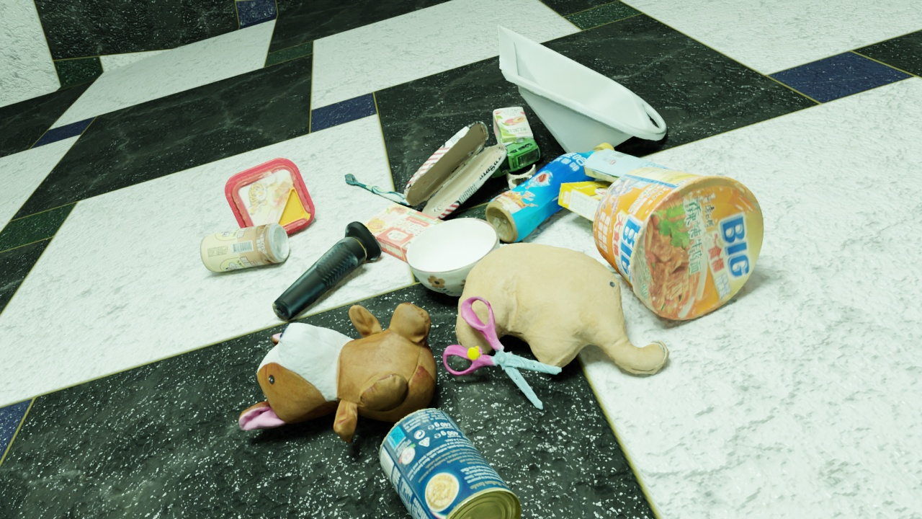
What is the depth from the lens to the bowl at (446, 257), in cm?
80.5
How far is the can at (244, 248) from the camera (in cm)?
97.0
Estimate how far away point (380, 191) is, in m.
1.068
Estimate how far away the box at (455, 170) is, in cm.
96.9
